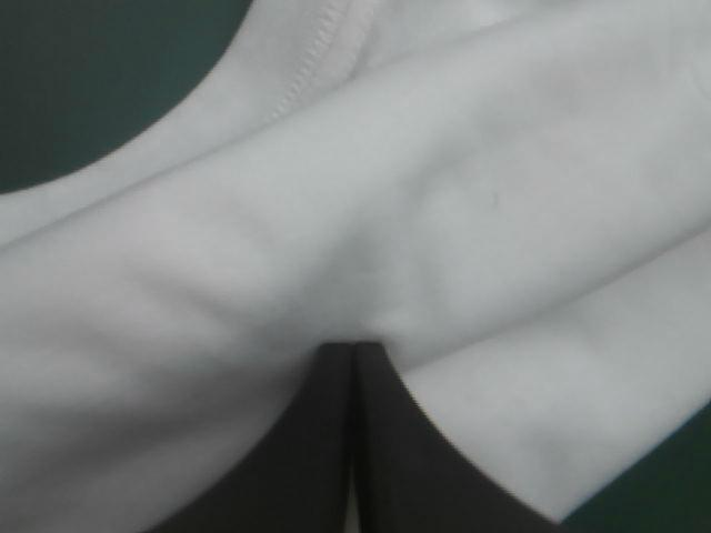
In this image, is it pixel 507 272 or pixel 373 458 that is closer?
pixel 373 458

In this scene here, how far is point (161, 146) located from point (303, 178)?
30 millimetres

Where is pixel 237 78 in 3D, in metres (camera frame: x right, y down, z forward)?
(-0.025, -0.035, 0.120)

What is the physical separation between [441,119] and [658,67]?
0.063 m

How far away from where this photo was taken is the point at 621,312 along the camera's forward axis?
0.140m

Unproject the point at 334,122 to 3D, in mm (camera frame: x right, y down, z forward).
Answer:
(-4, -26, 120)

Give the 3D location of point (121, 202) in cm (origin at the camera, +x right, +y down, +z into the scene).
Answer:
(-4.5, -0.7, 10.9)

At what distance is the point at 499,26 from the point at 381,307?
74 millimetres

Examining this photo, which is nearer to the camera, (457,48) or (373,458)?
(373,458)

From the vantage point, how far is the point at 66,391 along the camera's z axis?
4.07 inches

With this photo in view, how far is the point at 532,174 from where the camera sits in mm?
131

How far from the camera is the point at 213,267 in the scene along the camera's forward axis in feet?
0.360

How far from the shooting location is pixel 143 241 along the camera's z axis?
0.108 metres

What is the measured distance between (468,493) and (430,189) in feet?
0.235

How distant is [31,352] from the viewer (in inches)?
4.03

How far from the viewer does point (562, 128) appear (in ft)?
0.443

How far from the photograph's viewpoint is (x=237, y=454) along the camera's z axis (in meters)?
0.116

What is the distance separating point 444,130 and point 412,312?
42 mm

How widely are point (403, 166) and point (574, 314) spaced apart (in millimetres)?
59

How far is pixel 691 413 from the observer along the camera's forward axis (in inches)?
5.62
